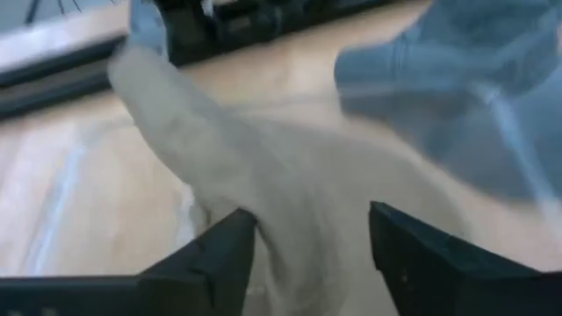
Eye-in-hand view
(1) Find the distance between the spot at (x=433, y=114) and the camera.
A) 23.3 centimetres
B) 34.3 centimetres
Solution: A
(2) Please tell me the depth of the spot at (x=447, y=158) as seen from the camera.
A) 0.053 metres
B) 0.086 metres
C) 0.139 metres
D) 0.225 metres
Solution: D
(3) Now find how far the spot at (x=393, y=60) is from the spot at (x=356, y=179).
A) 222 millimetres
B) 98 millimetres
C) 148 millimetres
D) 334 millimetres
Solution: B
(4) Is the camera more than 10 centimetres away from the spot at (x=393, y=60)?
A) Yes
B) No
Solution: A
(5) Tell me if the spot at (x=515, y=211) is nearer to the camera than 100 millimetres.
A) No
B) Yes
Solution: A
